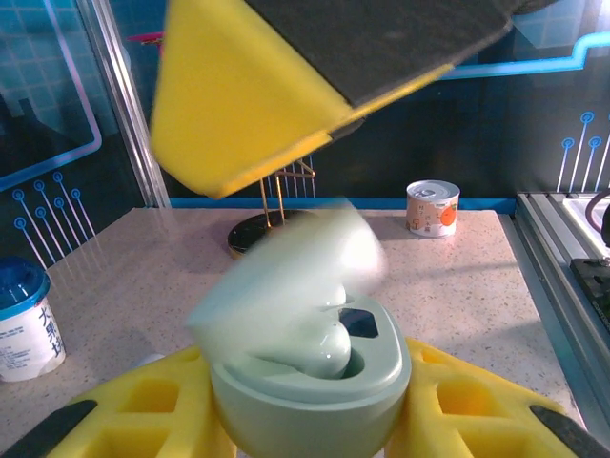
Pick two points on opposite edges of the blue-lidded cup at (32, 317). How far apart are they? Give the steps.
Actual size ≈ 12.0 cm
Opposite edges: (32, 263), (32, 377)
Size in the image = 377 − 263 = 114 px
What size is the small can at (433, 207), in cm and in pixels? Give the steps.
Actual size ≈ 8.8 cm
Opposite edges: (433, 180), (433, 237)
Size in the image = 237 − 180 = 57 px
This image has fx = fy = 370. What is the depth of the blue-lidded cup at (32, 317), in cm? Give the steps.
Distance = focal length × actual size / size in the image = 370 × 12.0 / 114 = 38.9 cm
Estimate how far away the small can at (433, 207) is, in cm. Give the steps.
Distance = focal length × actual size / size in the image = 370 × 8.8 / 57 = 57.1 cm
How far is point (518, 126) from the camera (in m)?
0.595
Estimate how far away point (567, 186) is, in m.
0.621
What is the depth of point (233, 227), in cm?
60.6
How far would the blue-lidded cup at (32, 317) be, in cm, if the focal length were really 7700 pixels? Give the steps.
Distance = focal length × actual size / size in the image = 7700 × 12.0 / 114 = 810.5 cm
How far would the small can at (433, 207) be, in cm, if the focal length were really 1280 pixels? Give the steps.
Distance = focal length × actual size / size in the image = 1280 × 8.8 / 57 = 197.6 cm
